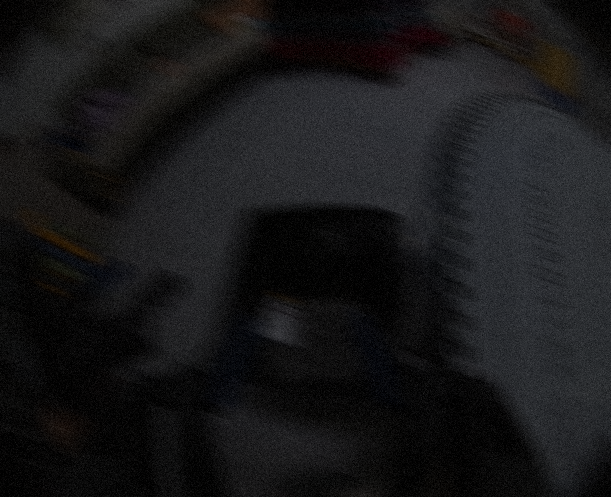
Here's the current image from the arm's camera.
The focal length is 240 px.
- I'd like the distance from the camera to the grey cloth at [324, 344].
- approximately 0.484 metres
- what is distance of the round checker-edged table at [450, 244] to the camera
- approximately 0.168 metres
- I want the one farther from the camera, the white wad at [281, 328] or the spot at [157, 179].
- the spot at [157, 179]
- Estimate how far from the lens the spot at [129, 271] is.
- approximately 0.883 metres
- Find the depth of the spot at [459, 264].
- approximately 0.160 metres
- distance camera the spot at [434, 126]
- approximately 0.754 metres
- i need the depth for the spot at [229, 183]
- approximately 0.888 metres
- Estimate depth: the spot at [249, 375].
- approximately 0.396 metres
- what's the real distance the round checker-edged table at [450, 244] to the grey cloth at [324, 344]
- approximately 0.381 metres
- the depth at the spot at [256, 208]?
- approximately 0.791 metres
